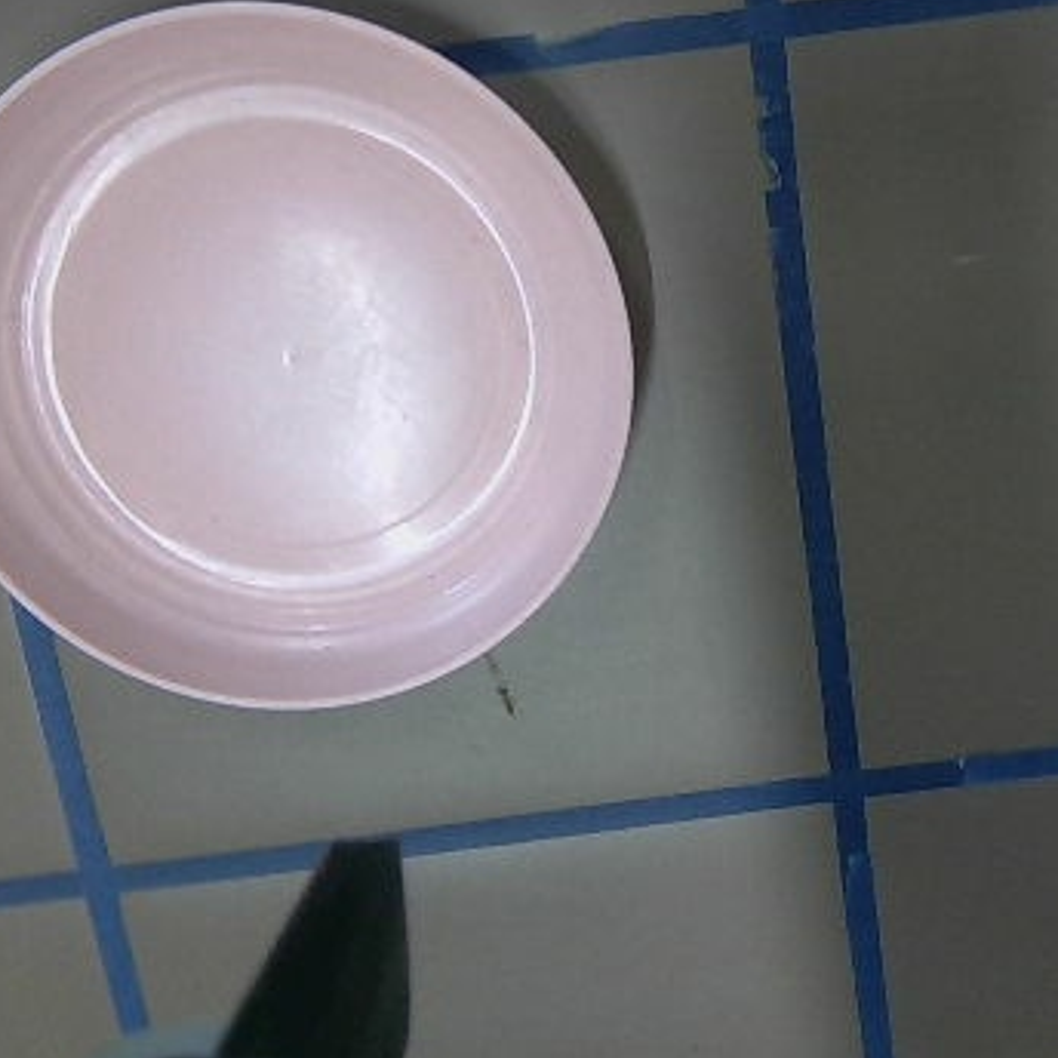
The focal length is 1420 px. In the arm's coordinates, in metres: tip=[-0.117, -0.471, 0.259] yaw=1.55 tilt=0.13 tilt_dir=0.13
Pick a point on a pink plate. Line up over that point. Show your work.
Pink plate: at (262, 327)
Going straight down, the gripper lands at: (730, 334)
Offset right in the picture ≈ -0.138 m
Offset up in the picture ≈ 0.004 m
Picture right, in the arm's axes = (cos(yaw), sin(yaw)) = (cos(1.55), sin(1.55)) = (0.021, 1.000)
Picture up, in the arm's axes = (-sin(yaw), cos(yaw)) = (-1.000, 0.021)
Move = offset right × picture right + offset up × picture up = -0.138 × (0.021, 1.000) + 0.004 × (-1.000, 0.021) = (-0.007, -0.138) m
New position = tip + move = (-0.117, -0.471) + (-0.007, -0.138) = (-0.124, -0.609) m
Length of the move = √((-0.007)² + (-0.138)²) = 0.138 m
Lined up before moving (within 0.02 m)? 0.138 ≥ 0.02, so no
